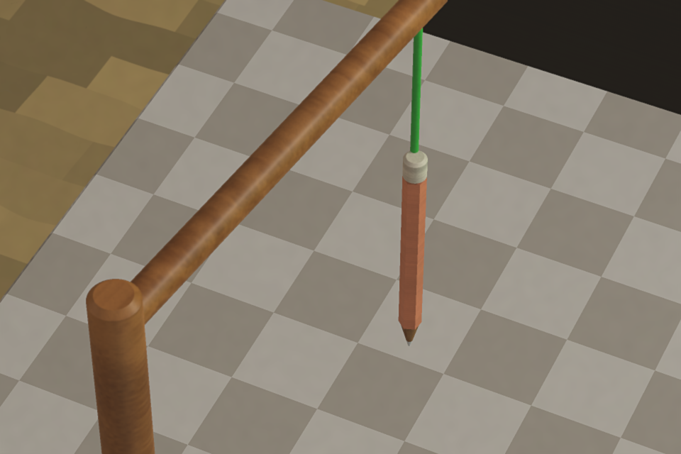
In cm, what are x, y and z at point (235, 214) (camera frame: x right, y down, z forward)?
(-2.9, -0.3, 71.6)

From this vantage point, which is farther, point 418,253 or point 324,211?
point 324,211

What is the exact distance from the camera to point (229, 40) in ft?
4.429

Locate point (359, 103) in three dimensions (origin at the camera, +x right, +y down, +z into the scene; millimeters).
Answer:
(9, -62, 1318)

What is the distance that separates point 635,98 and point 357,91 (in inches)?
37.34

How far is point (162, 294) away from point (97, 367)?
0.026 meters

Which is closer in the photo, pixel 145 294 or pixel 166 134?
pixel 145 294

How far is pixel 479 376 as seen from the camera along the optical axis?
3.926 ft

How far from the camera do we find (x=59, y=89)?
2579mm

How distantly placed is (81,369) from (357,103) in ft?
0.710

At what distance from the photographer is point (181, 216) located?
4.150ft

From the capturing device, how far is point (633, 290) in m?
1.233

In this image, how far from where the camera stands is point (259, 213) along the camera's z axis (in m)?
1.266

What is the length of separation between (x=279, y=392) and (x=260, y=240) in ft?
0.312

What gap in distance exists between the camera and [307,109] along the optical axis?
73.9 cm

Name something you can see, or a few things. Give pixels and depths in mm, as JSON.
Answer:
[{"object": "pencil", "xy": [412, 242], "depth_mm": 841}]

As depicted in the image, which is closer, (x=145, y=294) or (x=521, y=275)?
(x=145, y=294)

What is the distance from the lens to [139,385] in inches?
27.69
